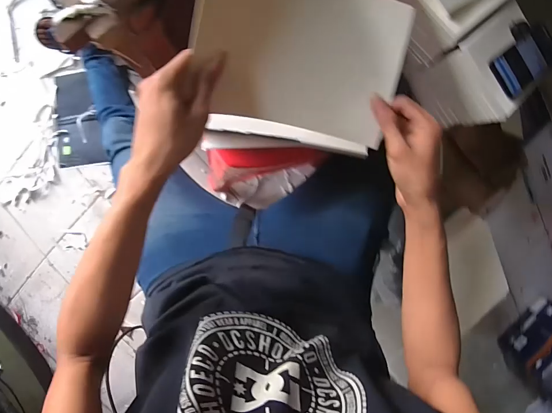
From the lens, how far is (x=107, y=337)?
0.335 metres

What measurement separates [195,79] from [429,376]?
42.2 cm

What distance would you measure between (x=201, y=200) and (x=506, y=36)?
649mm

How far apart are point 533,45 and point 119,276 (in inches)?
30.14

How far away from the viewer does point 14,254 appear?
41.26 inches

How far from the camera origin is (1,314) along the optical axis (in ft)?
3.341

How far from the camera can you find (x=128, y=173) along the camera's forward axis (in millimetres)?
298

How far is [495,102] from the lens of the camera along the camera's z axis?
54.1 centimetres

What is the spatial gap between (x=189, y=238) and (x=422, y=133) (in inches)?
14.15

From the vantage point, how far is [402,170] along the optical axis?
1.126 feet

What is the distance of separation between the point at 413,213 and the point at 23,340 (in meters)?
1.316

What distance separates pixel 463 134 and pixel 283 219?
3.109ft

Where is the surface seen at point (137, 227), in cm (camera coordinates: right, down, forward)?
(-13.0, 1.8, 31.3)

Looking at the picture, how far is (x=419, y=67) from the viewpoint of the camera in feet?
2.321

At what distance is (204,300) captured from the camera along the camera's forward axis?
43.0cm

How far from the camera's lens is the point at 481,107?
586 millimetres

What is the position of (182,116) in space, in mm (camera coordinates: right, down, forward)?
(-80, -79, 292)

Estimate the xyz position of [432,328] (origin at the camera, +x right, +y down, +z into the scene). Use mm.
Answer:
(189, 141, 374)
